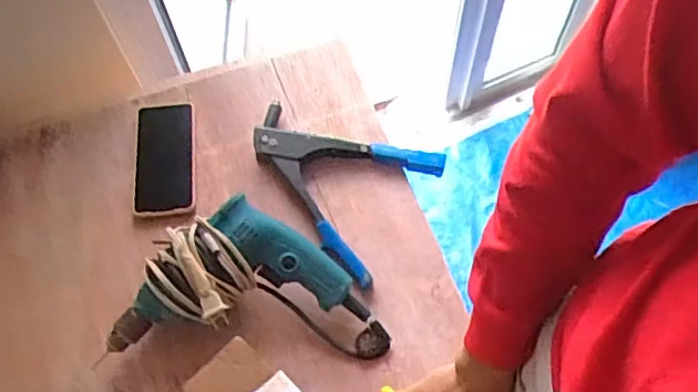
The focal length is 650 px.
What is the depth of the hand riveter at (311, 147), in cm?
80.8
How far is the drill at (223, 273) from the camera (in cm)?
71.9
